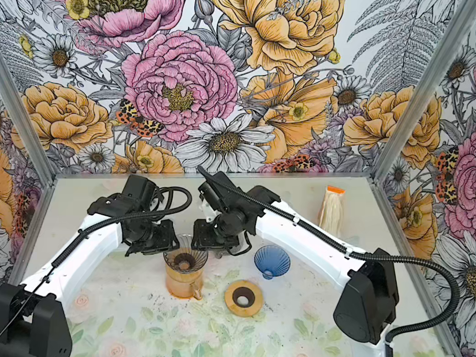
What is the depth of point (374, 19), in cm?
88.1
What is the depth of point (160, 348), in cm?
85.7
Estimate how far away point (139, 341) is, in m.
0.869
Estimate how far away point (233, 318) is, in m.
0.906
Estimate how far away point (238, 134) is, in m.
1.147
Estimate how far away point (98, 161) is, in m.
1.234
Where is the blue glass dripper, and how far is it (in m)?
(273, 261), 0.968 m
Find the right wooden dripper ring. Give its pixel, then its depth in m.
(244, 298), 0.939 m
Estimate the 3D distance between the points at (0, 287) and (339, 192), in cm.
89.6
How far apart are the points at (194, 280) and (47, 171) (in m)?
0.705
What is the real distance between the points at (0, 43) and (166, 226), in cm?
67.1
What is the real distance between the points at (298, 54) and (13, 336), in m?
0.924
